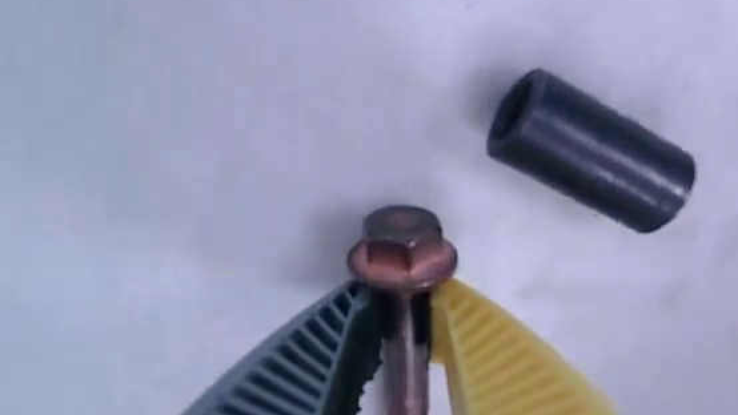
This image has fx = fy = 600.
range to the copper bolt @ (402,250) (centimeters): 11.1
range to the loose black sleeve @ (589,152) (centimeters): 11.1
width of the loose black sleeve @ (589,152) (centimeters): 1.8
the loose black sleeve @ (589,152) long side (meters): 0.040
